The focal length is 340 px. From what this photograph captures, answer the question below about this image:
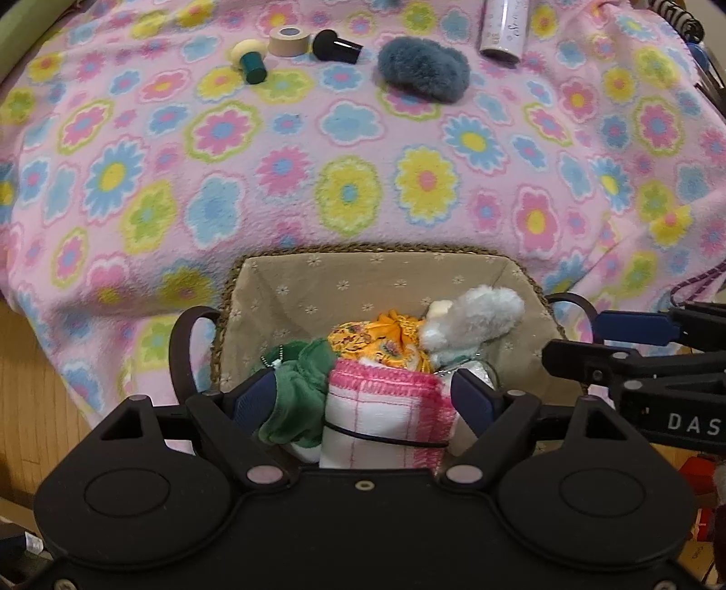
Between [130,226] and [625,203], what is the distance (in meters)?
0.495

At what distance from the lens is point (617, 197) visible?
306 mm

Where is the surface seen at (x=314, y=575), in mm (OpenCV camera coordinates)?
(-8, 41, 36)

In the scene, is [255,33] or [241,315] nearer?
[241,315]

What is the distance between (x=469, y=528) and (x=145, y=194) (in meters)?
0.283

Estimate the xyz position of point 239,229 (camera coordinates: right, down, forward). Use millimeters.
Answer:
(-90, -47, 225)

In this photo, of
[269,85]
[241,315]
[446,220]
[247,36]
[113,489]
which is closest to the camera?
[113,489]

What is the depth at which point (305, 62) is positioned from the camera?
30.9cm

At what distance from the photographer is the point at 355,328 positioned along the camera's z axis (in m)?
0.262

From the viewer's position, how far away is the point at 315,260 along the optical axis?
0.241 meters

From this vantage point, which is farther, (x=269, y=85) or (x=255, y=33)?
(x=255, y=33)

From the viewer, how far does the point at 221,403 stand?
3.92 inches

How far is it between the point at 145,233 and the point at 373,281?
7.13 inches

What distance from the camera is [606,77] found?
0.288 metres

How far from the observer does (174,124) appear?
0.791ft

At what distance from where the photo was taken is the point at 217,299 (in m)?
0.239

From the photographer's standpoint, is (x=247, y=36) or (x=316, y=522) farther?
(x=247, y=36)

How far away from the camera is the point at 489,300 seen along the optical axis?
0.210 m

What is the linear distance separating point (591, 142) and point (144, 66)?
1.841 feet

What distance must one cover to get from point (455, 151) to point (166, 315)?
0.290 m

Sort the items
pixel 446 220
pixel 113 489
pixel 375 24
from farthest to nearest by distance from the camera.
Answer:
pixel 375 24 > pixel 446 220 > pixel 113 489

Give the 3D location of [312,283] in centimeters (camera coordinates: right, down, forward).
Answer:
(-4.0, -0.9, 25.2)

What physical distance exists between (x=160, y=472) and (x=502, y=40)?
1.742 feet
